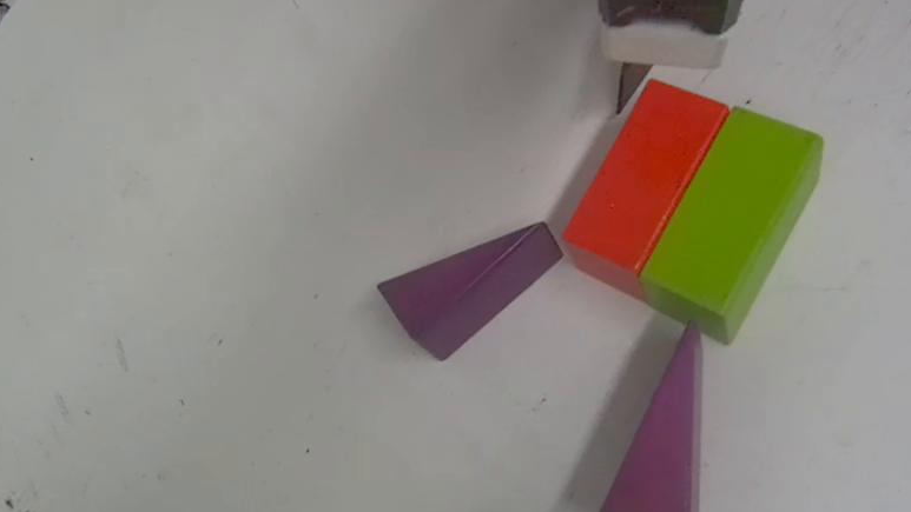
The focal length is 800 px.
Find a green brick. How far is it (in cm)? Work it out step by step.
Pixel: (743, 203)
Endpoints: (685, 194), (783, 246)
Size in the image = sqrt((783 - 685)^2 + (246 - 194)^2) = 111 px
Physical size: about 3.3 cm
Distance = focal length * physical size / size in the image = 800 * 3.3 / 111 = 23.8 cm
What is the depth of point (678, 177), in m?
0.252
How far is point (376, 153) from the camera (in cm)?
33.4
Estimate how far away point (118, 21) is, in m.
0.419
